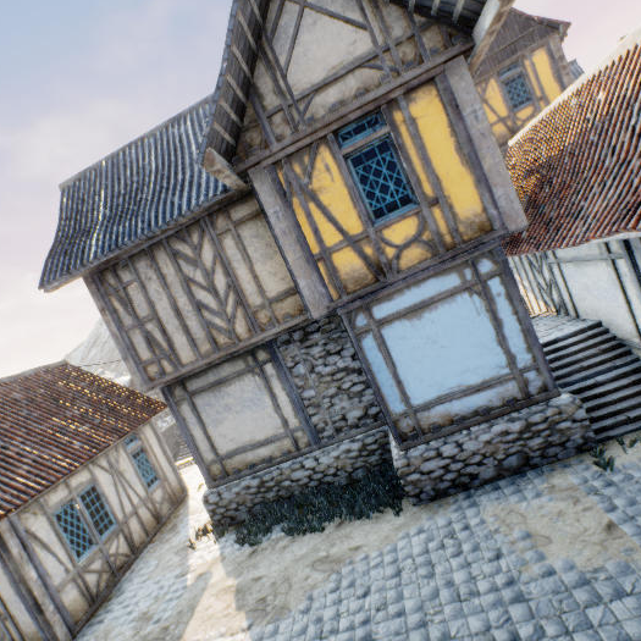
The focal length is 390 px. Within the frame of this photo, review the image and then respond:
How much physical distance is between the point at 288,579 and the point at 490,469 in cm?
412

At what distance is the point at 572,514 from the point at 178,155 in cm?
1046

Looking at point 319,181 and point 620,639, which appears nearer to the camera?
point 620,639

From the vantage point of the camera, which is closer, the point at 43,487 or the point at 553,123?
the point at 43,487

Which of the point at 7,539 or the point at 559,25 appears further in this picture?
the point at 559,25

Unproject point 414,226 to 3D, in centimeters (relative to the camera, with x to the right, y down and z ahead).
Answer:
(165, -165, 711)

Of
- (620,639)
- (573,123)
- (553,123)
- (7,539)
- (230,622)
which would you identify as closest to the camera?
(620,639)

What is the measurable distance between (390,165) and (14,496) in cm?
998

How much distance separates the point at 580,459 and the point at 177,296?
8.36 meters

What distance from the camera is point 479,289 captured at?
7041 millimetres

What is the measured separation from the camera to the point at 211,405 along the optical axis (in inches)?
371

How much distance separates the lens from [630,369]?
760cm

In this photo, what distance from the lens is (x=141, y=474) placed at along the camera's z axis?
11.3 metres

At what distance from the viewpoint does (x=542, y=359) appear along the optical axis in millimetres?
7028

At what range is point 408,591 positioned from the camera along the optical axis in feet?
18.0

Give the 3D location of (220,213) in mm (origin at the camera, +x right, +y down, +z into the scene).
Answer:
(-2137, -2258, 8303)

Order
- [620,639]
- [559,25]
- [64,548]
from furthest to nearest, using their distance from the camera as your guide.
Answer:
[559,25], [64,548], [620,639]

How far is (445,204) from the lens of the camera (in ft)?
22.9

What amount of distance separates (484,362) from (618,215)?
303cm

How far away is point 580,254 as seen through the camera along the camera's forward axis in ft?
27.1

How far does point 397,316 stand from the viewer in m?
7.19

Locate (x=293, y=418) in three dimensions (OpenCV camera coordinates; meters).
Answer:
(-0.66, 2.36, 9.26)

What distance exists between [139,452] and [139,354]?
14.9 ft
